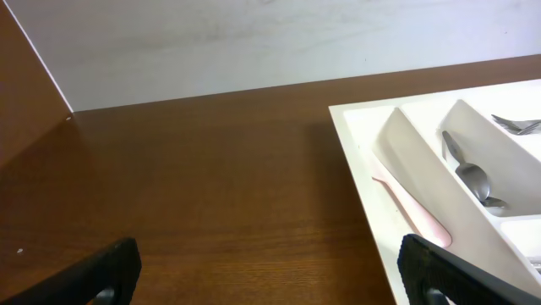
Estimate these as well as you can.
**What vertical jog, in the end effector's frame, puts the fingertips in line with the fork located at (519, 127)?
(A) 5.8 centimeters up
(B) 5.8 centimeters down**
B

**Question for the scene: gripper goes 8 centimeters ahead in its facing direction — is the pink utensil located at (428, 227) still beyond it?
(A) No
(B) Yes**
B

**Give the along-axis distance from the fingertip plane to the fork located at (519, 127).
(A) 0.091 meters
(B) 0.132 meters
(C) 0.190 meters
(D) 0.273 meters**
D

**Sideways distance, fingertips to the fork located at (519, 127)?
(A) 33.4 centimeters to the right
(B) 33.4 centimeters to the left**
A

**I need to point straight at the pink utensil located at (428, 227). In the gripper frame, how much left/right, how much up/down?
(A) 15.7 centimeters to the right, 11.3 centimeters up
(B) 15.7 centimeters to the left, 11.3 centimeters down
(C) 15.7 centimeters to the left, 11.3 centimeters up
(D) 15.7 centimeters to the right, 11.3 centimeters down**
D

